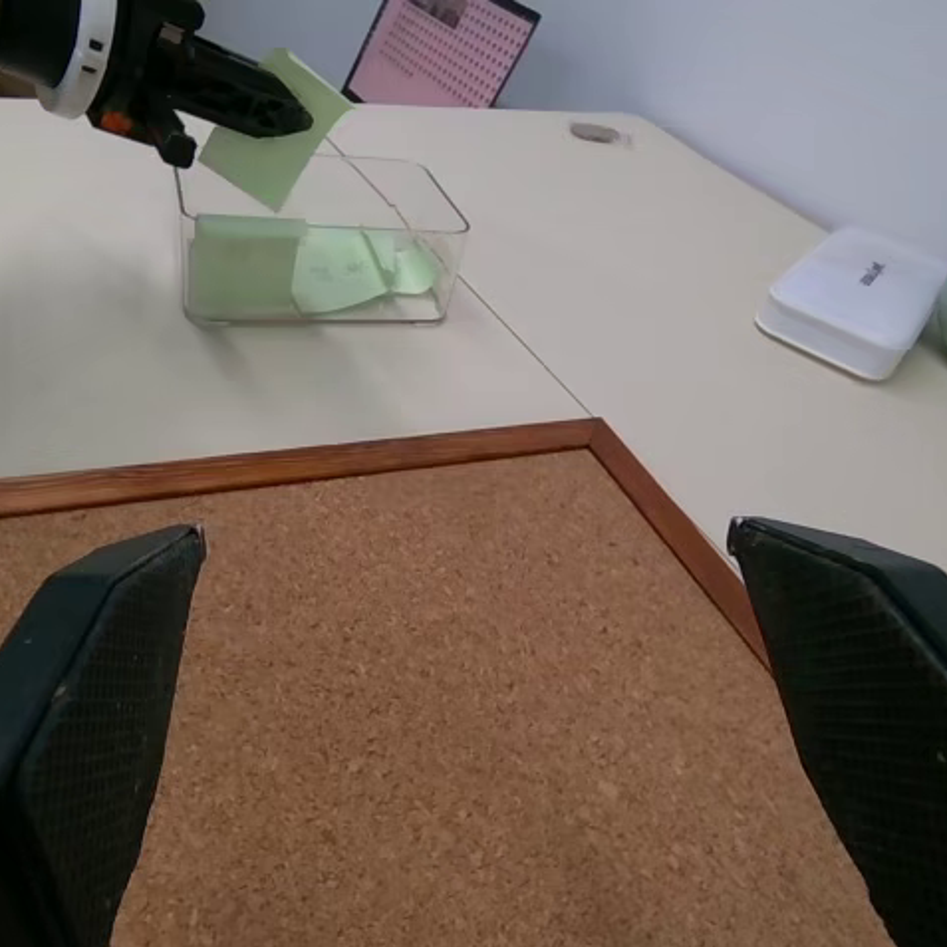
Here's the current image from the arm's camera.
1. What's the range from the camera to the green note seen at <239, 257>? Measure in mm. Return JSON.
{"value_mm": 373}
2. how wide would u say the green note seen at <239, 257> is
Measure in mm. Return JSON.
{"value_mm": 50}
